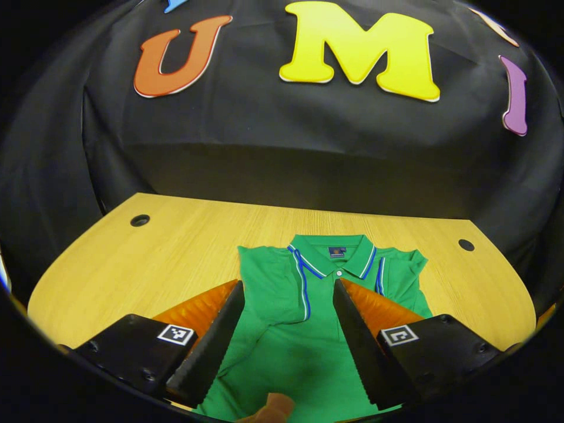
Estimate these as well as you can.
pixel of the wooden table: column 181, row 252
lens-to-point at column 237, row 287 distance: 13 cm
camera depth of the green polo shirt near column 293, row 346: 20 cm
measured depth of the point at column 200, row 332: 7 cm
